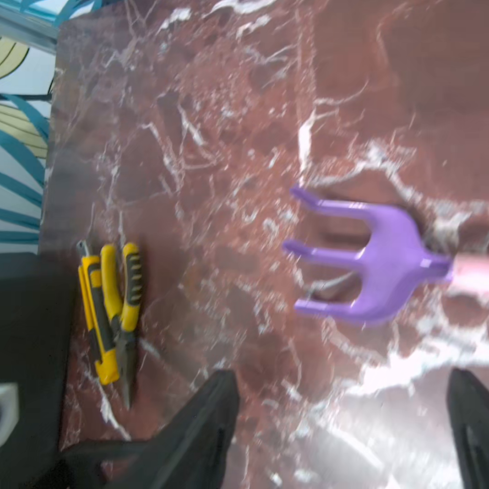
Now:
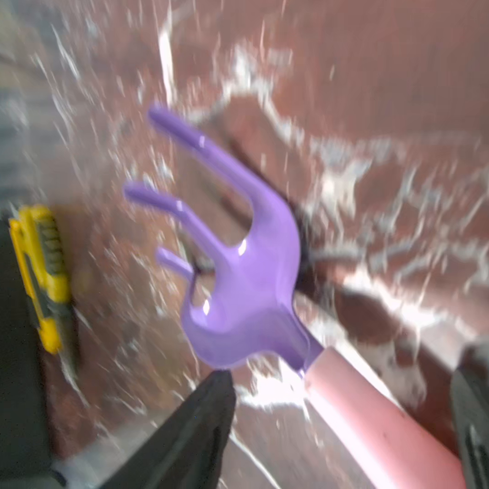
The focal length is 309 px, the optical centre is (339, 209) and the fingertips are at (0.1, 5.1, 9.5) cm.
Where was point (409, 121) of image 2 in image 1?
out of view
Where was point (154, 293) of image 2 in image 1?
[258, 313]
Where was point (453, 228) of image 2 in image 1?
out of view
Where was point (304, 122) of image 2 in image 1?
[423, 189]
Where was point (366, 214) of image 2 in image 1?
[466, 244]
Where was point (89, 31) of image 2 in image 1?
[224, 114]
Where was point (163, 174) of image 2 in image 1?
[286, 219]
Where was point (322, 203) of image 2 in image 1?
[433, 238]
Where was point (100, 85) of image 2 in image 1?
[227, 152]
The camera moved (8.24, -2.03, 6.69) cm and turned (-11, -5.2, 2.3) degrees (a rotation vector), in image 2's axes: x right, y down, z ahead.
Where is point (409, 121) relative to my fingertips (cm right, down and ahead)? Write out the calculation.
Match in image 1: out of view, so can't triangulate
Estimated depth ~ 9.6 cm
Right of the camera ~ 2.1 cm
Down from the camera ~ -2.6 cm
Offset = (right, down, depth) - fingertips = (2.1, -2.6, 9.6) - (0.1, 5.1, 9.5) = (2.0, -7.7, 0.1) cm
If I closed now, would that point be between the fingertips? no
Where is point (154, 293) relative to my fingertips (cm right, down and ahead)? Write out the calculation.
Match in image 1: (258, 313)
Lens distortion: small
Corrected for the turn = (258, 313) rotated by (11, 5.2, -2.3) degrees = (293, 251)
Shift in x = 293 - 154 = 139 px
Pixels from centre = 293 - 339 = -46 px
Depth = (focal length * move right - pixels from centre * move ahead) / shift = (309 * 8.24 - (-46) * 6.69) / 139 = (2546.16 - (-307.74)) / 139 = 2853.9 / 139 = 20.5 cm
Right of the camera ~ -12.3 cm
Down from the camera ~ 5.2 cm
Offset = (right, down, depth) - fingertips = (-12.3, 5.2, 20.5) - (0.1, 5.1, 9.5) = (-12.4, 0.1, 11.0) cm
If I closed now, would that point be between the fingertips? no
